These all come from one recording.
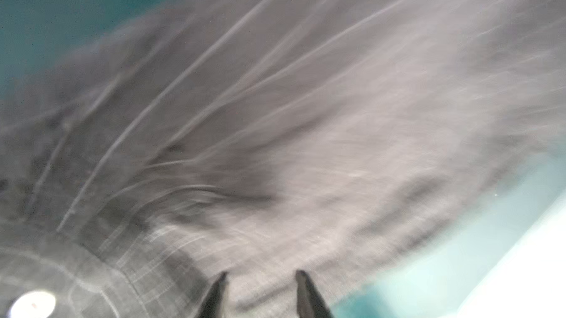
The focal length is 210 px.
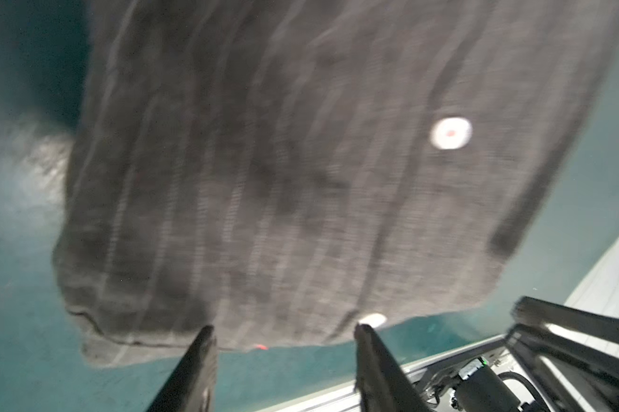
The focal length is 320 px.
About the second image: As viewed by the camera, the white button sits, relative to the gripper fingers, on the right.
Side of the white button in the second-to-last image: left.
